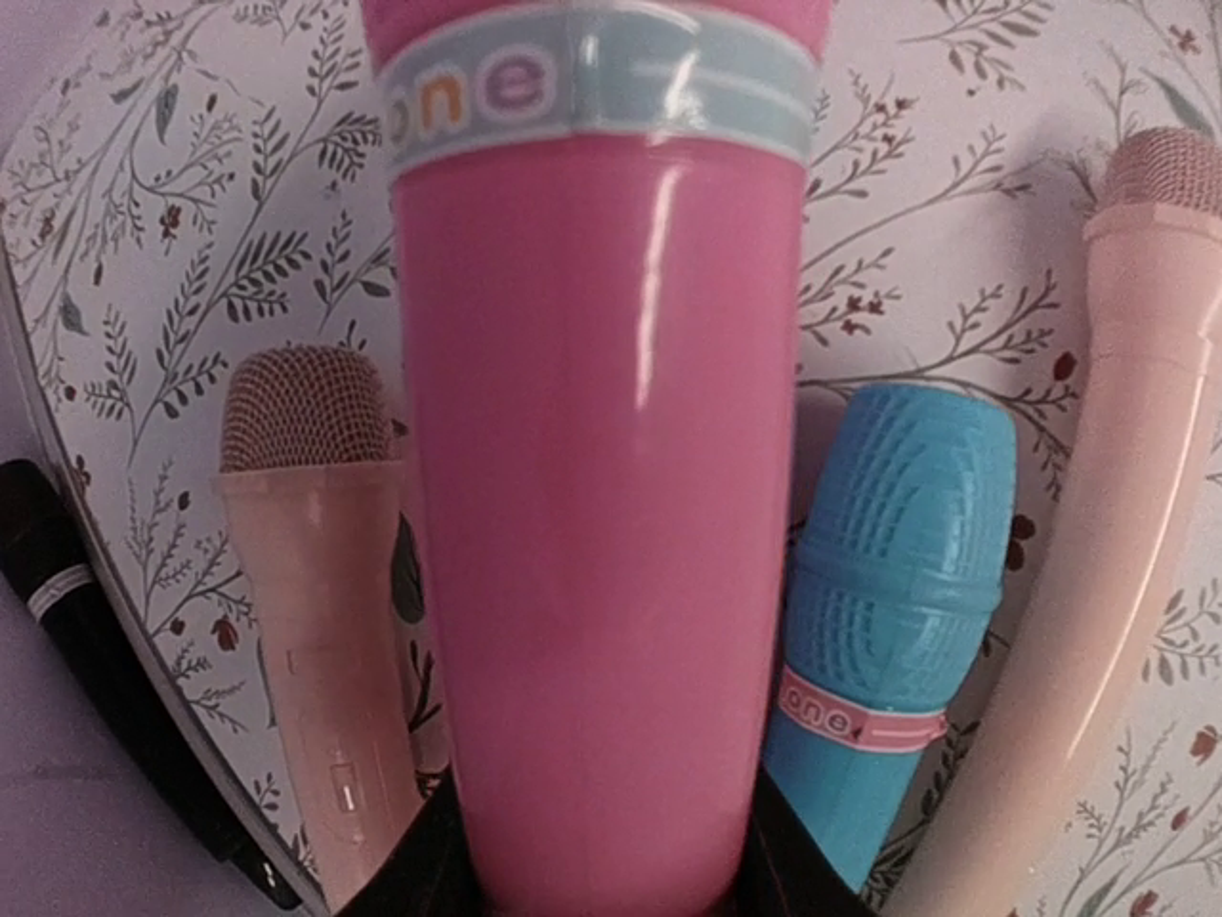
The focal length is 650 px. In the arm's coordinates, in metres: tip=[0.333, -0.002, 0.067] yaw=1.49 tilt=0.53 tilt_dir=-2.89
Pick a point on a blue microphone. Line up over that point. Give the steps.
Blue microphone: at (892, 602)
Where the gripper would land: (607, 779)
Offset right in the image ≈ 0.049 m
Offset up in the image ≈ 0.025 m
Image right, in the arm's axes = (cos(yaw), sin(yaw)) = (cos(1.49), sin(1.49)) = (0.081, 0.997)
Image up, in the arm's axes = (-sin(yaw), cos(yaw)) = (-0.997, 0.081)
Move = offset right · image right + offset up · image up = 0.049 · (0.081, 0.997) + 0.025 · (-0.997, 0.081) = (-0.021, 0.051) m
New position = tip + move = (0.333, -0.002) + (-0.021, 0.051) = (0.312, 0.049) m
Distance to move = √((-0.021)² + 0.051²) = 0.055 m
Lined up before the move (within 0.02 m)? 0.055 ≥ 0.02, so no
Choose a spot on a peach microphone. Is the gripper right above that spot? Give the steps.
Peach microphone: at (1135, 478)
Where the gripper would land: (607, 779)
Offset right in the image ≈ 0.108 m
Offset up in the image ≈ 0.046 m
Image right, in the arm's axes = (cos(yaw), sin(yaw)) = (cos(1.49), sin(1.49)) = (0.081, 0.997)
Image up, in the arm's axes = (-sin(yaw), cos(yaw)) = (-0.997, 0.081)
Move = offset right · image right + offset up · image up = 0.108 · (0.081, 0.997) + 0.046 · (-0.997, 0.081) = (-0.037, 0.111) m
New position = tip + move = (0.333, -0.002) + (-0.037, 0.111) = (0.296, 0.109) m
Distance to move = √((-0.037)² + 0.111²) = 0.117 m
Lined up (within 0.02 m)? 0.117 ≥ 0.02, so no
